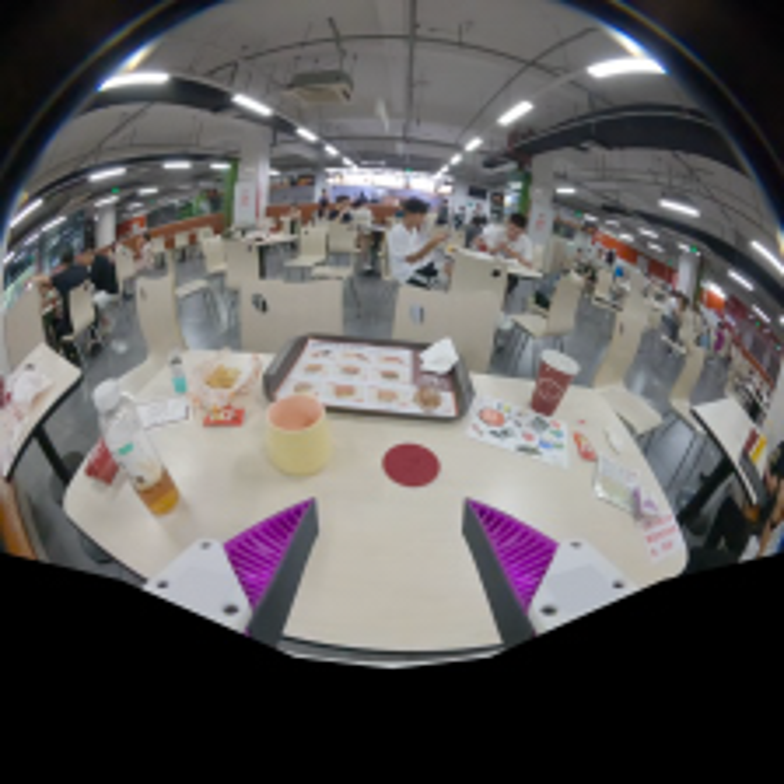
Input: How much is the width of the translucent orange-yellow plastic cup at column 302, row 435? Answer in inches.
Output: 3.3 inches
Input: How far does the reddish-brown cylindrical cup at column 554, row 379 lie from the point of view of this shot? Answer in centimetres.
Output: 55.9 centimetres
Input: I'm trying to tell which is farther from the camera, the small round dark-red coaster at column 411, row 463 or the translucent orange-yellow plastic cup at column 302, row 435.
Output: the small round dark-red coaster
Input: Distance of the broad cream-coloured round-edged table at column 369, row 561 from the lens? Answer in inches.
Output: 13.0 inches
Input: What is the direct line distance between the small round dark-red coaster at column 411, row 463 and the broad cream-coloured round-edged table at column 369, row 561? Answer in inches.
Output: 7.1 inches
